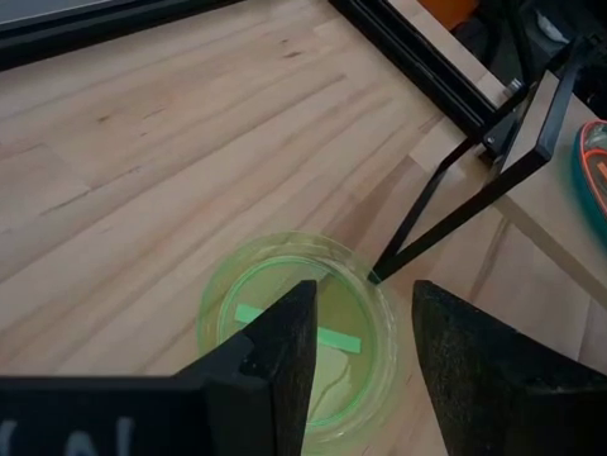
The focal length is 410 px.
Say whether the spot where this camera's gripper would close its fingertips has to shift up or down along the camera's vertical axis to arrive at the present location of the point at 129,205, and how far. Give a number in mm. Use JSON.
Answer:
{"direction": "up", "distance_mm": 36}

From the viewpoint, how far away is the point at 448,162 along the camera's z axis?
1.507 ft

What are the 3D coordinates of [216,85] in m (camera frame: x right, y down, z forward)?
(-0.079, -0.131, 0.384)

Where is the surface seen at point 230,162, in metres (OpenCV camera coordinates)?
(-0.060, -0.055, 0.350)

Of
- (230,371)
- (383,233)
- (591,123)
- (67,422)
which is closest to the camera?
(67,422)

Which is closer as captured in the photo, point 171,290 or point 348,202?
point 171,290

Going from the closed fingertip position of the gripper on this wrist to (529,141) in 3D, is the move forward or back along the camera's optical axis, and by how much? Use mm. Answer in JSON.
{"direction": "forward", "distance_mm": 127}

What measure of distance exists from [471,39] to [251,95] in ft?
7.351

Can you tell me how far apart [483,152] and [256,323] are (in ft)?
1.642

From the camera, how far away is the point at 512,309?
405mm

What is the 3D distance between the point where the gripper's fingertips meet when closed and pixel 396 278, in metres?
0.264

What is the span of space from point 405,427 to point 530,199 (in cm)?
18.9

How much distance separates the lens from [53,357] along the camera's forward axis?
239 mm

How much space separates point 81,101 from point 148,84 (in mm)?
56

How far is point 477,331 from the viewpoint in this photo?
0.073 metres

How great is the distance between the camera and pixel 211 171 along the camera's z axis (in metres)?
0.339

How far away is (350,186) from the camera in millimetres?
393

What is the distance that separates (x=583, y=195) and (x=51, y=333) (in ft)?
1.122

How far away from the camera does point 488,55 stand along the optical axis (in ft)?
7.034

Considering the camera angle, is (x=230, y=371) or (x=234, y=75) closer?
(x=230, y=371)

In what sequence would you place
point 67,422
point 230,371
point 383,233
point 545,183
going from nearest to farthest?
point 67,422 < point 230,371 < point 545,183 < point 383,233

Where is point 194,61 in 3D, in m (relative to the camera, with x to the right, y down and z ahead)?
(-0.100, -0.153, 0.386)

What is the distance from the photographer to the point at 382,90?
19.23 inches

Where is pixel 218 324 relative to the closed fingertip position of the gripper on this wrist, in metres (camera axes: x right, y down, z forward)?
(-0.076, 0.046, 0.174)

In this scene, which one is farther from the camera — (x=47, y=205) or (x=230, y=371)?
(x=47, y=205)

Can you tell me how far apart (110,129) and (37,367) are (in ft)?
0.570

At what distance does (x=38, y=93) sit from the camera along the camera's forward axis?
31.1 centimetres
